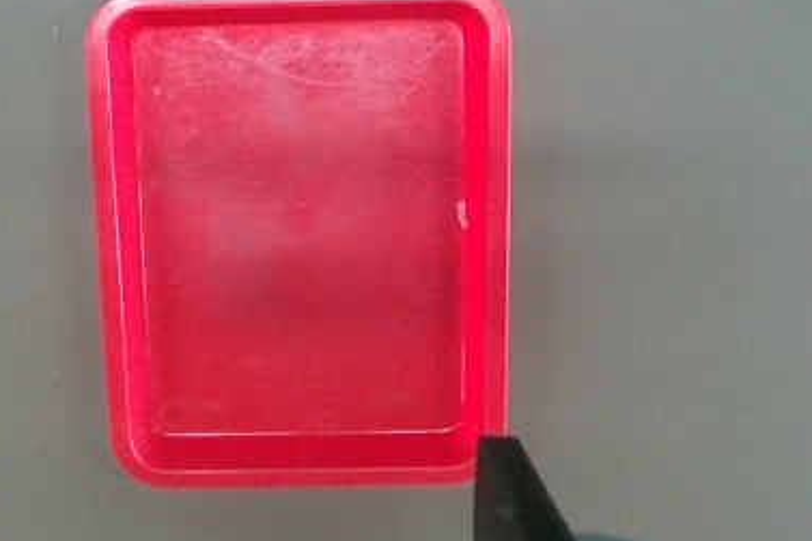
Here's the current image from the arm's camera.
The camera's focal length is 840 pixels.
> How far past the fingertips, in the pointing direction, is the red tray at x=300, y=141 in cm? Answer in JSON.
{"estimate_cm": 39.9}
> how far left or right do the fingers have to go to be in line with the red tray at x=300, y=141
(in cm) Answer in JSON. Count right as positive.
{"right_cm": 1.9}
